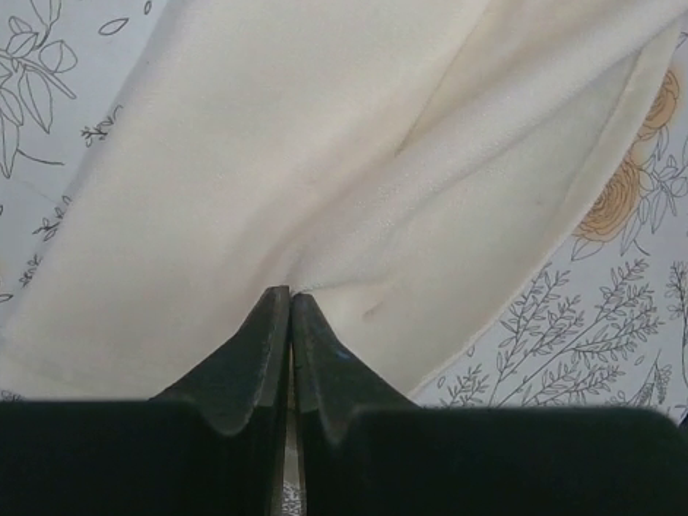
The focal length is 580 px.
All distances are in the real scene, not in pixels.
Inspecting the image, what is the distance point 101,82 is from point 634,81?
191 millimetres

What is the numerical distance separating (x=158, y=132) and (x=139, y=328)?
62mm

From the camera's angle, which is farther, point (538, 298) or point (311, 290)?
point (538, 298)

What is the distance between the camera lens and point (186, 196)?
174 millimetres

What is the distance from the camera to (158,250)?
0.574 ft

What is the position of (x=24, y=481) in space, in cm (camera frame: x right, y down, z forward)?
(-1.7, 1.2, 3.0)

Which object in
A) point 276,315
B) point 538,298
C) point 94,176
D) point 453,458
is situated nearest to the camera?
point 453,458

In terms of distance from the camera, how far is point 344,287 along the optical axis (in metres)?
0.195

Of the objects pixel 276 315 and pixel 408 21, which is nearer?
pixel 276 315

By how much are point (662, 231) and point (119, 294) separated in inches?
8.63

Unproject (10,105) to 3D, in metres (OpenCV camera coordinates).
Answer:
(-0.094, -0.043, 0.153)

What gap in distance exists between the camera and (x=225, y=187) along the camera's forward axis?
176 mm

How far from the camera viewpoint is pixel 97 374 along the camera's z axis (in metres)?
0.181

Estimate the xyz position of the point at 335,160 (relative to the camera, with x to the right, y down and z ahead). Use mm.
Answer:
(-3, -32, 185)

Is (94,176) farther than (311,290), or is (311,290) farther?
(311,290)

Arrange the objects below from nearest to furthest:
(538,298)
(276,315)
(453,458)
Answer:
(453,458) < (276,315) < (538,298)

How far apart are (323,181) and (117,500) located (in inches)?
6.30

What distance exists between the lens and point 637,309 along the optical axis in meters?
0.258

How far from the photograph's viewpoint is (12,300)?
0.166 m

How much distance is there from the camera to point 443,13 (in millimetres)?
184

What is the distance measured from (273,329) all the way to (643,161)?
0.625 ft

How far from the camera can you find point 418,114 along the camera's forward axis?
0.191m

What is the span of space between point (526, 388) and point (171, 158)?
0.172m
